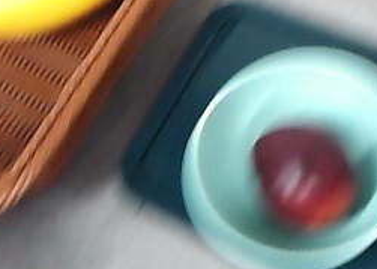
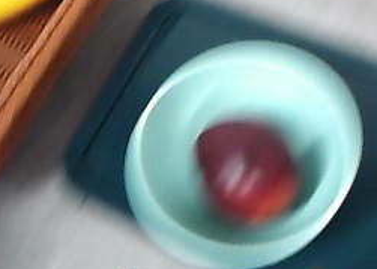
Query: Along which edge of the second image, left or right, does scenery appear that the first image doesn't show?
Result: Right
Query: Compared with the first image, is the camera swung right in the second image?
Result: Yes
